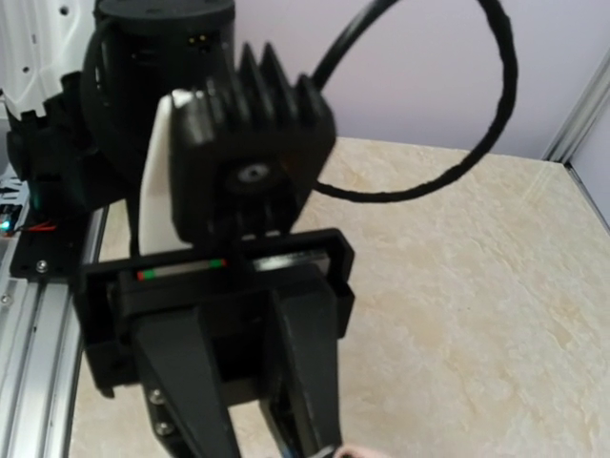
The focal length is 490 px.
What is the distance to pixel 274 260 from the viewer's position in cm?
17.0

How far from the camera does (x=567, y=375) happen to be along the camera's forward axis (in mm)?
481

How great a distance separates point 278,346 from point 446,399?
0.348m

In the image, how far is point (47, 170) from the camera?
1.304 ft

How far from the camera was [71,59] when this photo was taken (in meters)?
0.241

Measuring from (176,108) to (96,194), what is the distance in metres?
0.184

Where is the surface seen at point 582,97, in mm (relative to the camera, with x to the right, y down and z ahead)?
(483, -225, 746)

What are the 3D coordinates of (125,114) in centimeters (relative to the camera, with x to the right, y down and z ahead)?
(-7.4, -4.8, 19.6)

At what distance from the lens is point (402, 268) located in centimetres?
54.3

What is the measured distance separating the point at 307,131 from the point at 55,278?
1.373 feet

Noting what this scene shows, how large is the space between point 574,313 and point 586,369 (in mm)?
80

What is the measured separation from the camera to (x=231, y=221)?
12.2cm

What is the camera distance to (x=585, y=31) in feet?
2.156

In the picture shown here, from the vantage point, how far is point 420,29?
63.7 centimetres

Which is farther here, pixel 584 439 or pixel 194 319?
pixel 584 439

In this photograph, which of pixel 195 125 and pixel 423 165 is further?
pixel 423 165

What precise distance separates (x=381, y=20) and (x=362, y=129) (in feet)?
0.609

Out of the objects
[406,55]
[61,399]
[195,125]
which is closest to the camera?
[195,125]

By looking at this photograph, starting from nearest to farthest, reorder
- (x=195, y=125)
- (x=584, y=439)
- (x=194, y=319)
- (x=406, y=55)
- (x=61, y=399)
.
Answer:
(x=195, y=125)
(x=194, y=319)
(x=61, y=399)
(x=584, y=439)
(x=406, y=55)

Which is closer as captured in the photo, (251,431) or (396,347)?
(251,431)

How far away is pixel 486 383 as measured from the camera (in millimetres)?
458

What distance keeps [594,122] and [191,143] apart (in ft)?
2.856

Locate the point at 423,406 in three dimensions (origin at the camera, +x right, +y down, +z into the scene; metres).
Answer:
(0.115, 0.165, 0.430)
